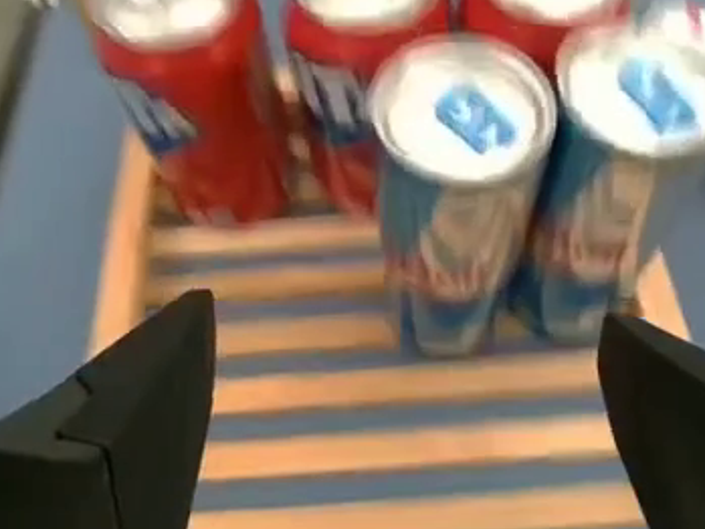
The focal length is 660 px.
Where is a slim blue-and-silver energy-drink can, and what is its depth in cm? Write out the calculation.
Location: (461, 93)
Opposite edges: (379, 202), (536, 188)
Span in pixels = sqrt((536 - 379)^2 + (202 - 188)^2) = 158 px
Physical span: about 4.7 cm
Distance from the camera = focal length * physical span / span in pixels = 660 * 4.7 / 158 = 19.6 cm
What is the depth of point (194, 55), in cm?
23.0
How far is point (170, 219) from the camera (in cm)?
33.6
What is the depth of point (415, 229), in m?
0.203
